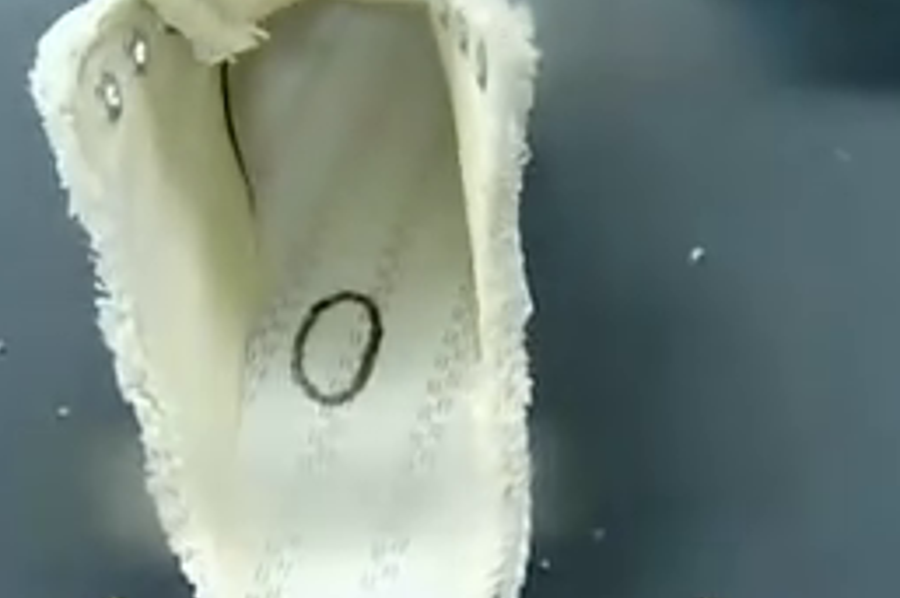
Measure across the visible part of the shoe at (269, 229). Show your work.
Actual span ≈ 8.1 cm
Endpoints: (97, 272), (526, 167)
Span in pixels = √((526 − 97)² + (272 − 167)²) = 442 px
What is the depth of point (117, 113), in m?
0.133
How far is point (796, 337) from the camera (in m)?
0.209
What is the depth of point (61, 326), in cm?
20.7
